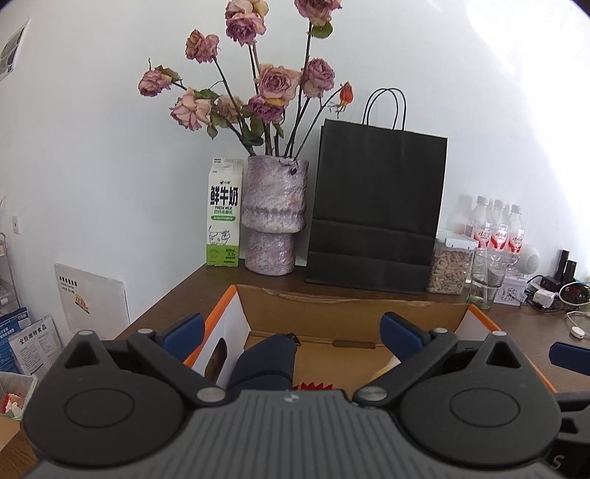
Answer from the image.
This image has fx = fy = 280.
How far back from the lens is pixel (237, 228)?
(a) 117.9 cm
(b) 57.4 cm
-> (b)
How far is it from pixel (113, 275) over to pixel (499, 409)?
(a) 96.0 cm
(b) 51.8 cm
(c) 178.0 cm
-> (a)
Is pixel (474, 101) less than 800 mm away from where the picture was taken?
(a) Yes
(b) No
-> (a)
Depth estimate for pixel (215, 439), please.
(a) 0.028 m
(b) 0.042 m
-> (b)
